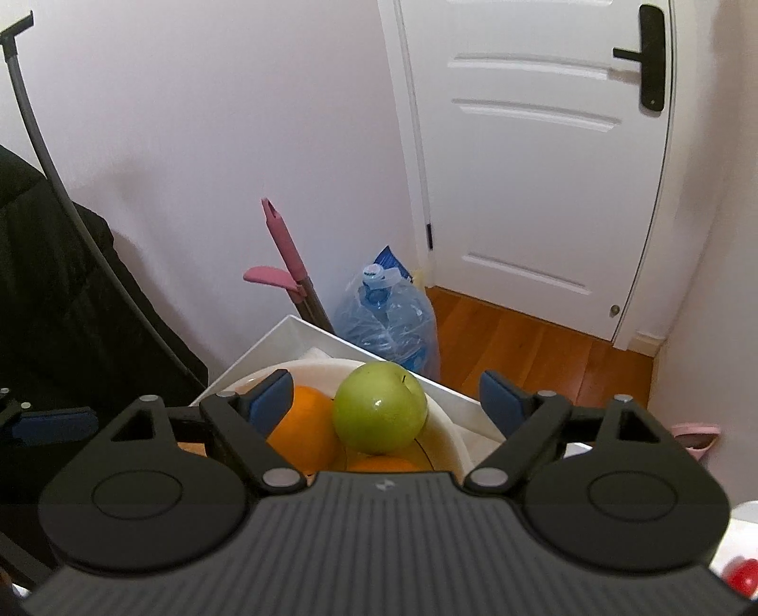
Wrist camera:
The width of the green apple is 5.0cm.
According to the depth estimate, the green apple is 16.9cm from the camera.
